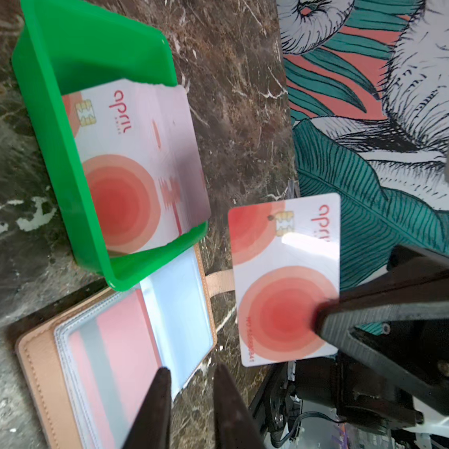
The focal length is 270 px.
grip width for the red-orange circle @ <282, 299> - 3.7 cm
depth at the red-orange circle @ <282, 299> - 13.0 cm
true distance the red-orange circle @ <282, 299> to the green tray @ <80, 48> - 16.7 cm
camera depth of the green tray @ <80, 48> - 14.8 cm
